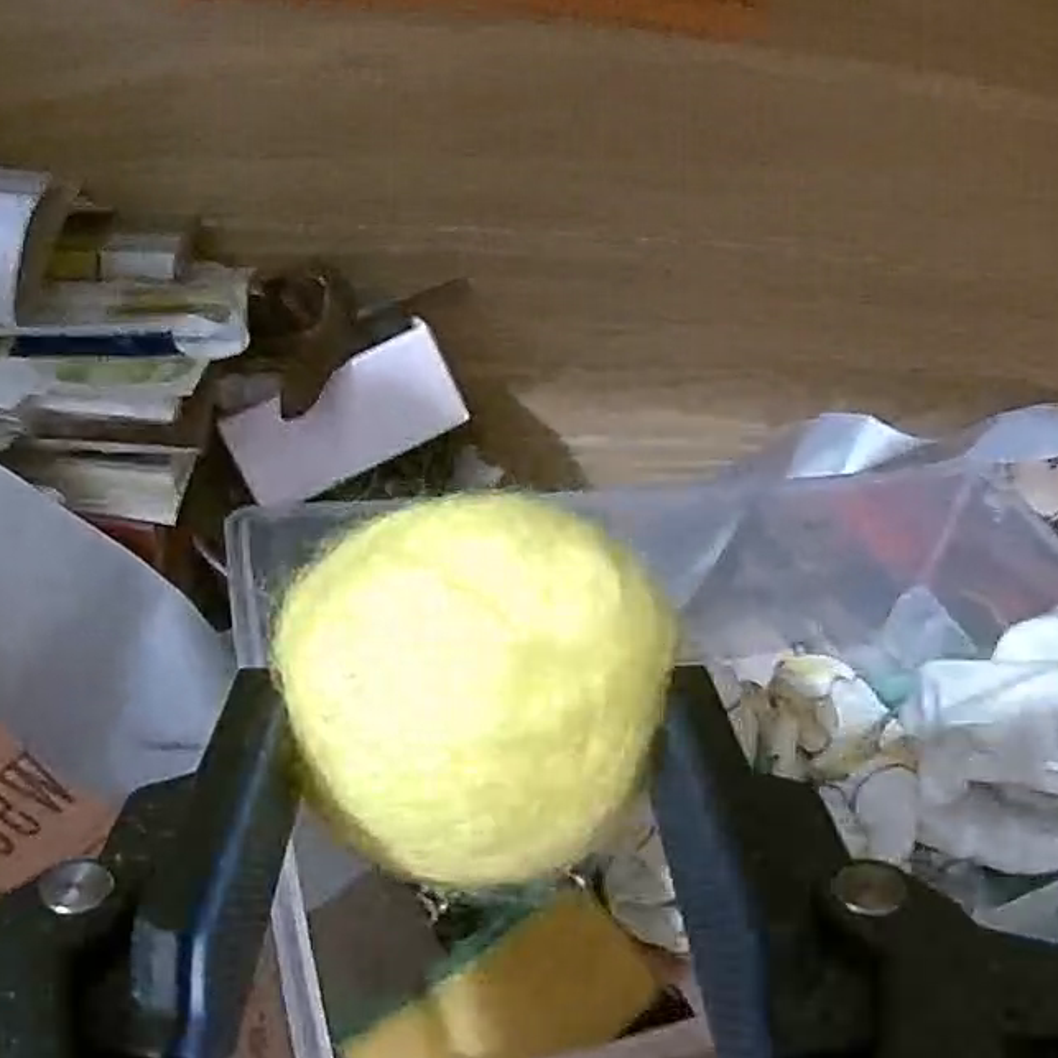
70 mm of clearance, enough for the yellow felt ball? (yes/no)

Yes

